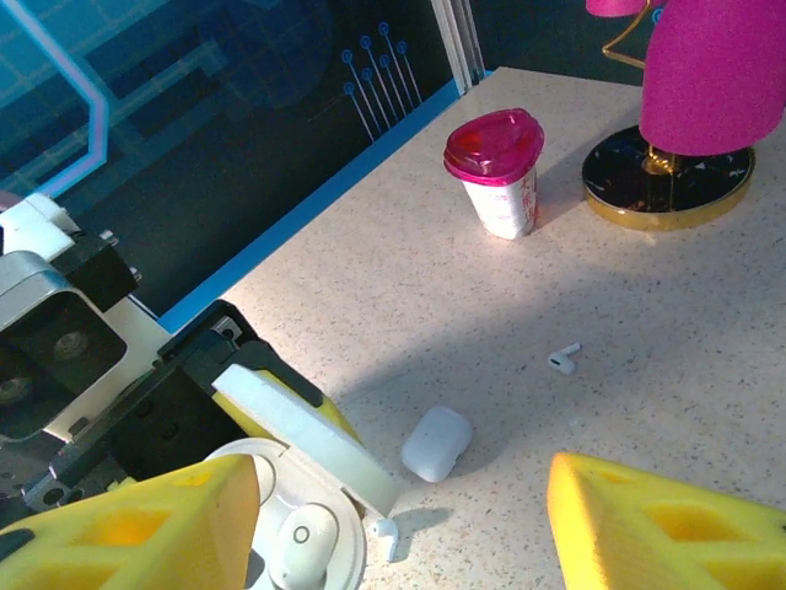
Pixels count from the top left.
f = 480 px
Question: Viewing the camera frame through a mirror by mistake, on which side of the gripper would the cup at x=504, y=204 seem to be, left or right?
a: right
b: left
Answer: b: left

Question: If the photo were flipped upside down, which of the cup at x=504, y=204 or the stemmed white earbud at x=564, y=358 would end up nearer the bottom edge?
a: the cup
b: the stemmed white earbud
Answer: a: the cup

